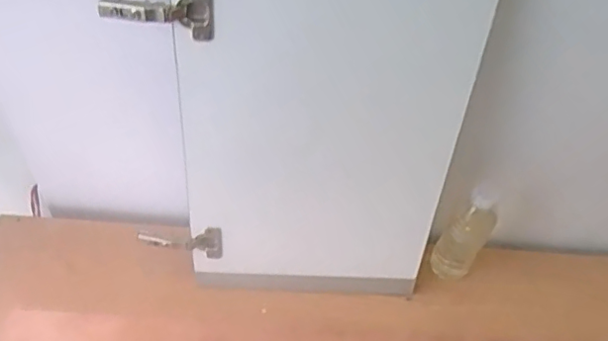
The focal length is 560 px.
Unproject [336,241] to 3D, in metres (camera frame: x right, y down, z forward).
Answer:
(0.042, 0.100, 0.816)

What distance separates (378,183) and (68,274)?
1.584 ft

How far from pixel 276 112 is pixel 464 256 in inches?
13.73

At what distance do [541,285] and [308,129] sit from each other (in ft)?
1.410

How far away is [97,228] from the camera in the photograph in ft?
2.864

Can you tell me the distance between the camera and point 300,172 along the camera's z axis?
30.12 inches

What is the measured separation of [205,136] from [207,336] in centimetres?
29.9

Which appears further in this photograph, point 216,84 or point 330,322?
point 330,322

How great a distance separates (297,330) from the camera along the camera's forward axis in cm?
81.4

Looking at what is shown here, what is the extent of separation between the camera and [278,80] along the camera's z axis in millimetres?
672

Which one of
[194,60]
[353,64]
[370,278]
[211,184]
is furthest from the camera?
[370,278]

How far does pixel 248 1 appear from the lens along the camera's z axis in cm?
57.5

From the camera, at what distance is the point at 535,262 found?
35.94 inches

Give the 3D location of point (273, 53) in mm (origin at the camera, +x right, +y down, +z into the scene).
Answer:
(-36, -134, 642)

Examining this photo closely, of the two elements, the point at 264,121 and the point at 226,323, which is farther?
the point at 226,323

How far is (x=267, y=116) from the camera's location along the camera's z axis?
27.81 inches

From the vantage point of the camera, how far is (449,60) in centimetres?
68.5

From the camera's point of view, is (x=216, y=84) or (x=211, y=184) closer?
(x=216, y=84)

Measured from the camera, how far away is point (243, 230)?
79.6 centimetres

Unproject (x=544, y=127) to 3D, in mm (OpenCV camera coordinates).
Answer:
(333, -62, 859)

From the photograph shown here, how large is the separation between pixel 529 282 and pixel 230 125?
0.508 meters

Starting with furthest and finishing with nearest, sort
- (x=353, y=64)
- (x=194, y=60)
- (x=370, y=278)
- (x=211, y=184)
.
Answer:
(x=370, y=278) > (x=211, y=184) > (x=353, y=64) > (x=194, y=60)

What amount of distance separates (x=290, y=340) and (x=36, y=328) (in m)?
0.371
